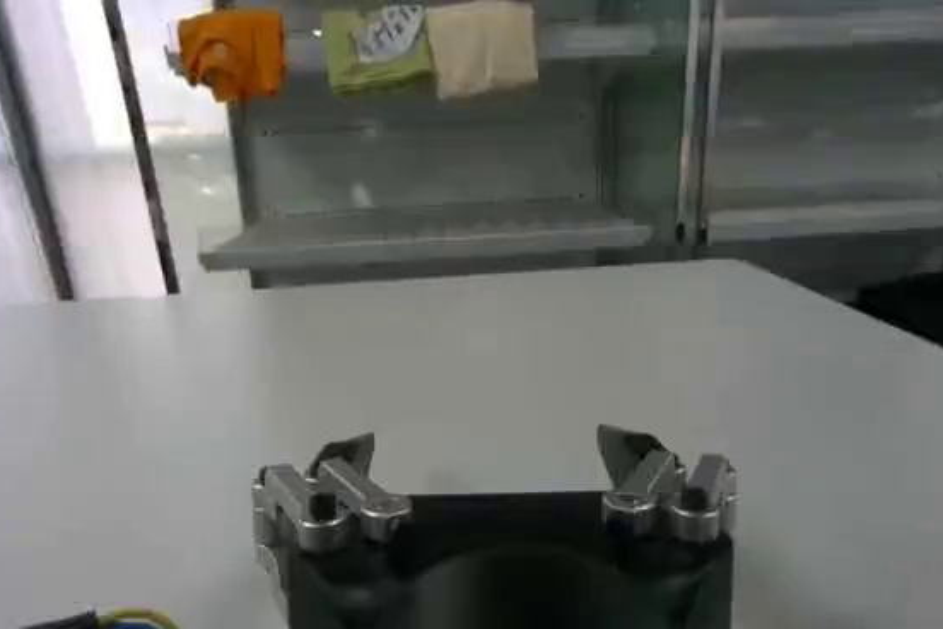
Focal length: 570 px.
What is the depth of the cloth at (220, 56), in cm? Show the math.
Real size: about 18.4 cm
Edges: (181, 61), (283, 49)
Apparent size = sqrt((283 - 181)^2 + (61 - 49)^2) = 103 px
Depth = focal length * real size / apparent size = 570 * 18.4 / 103 = 101.8 cm
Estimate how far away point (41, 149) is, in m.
1.615
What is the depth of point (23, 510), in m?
0.255
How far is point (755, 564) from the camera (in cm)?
20.4
